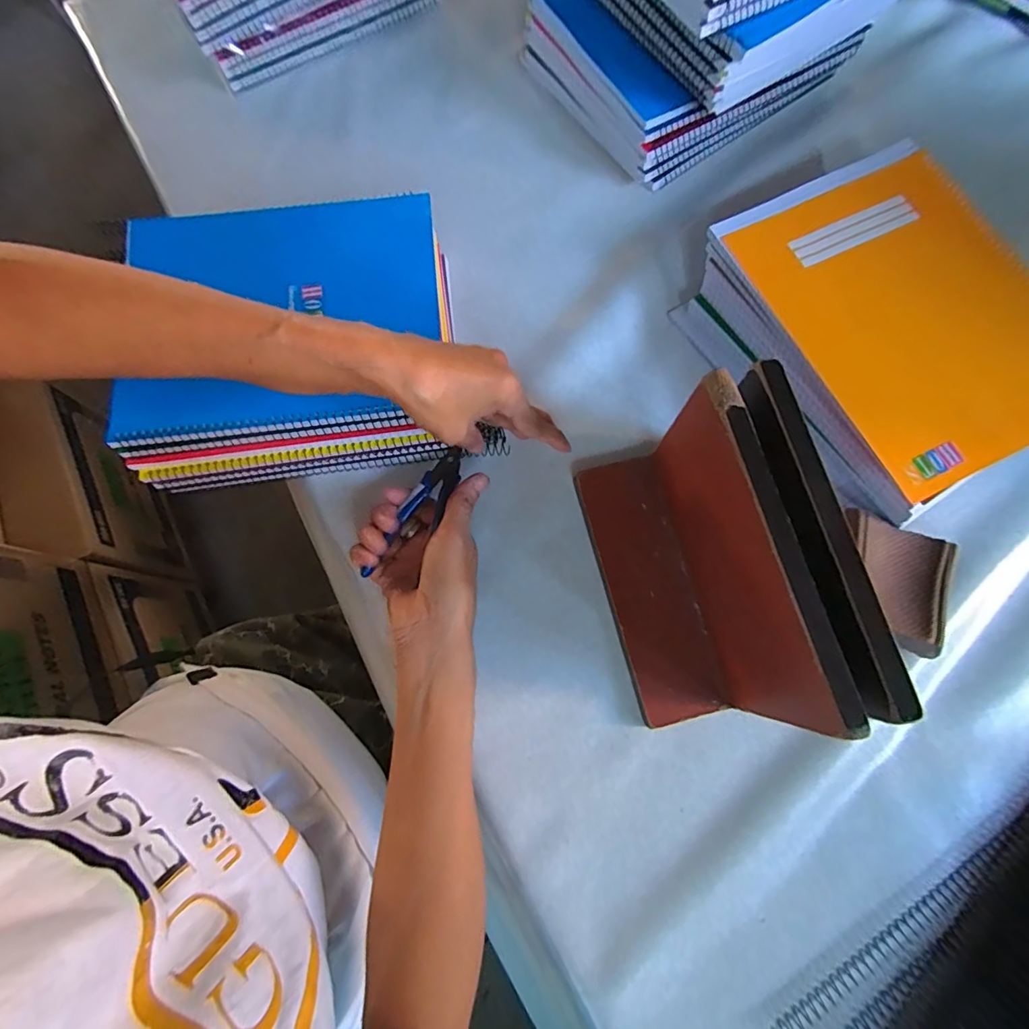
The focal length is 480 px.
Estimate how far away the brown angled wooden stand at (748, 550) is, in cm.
30.5
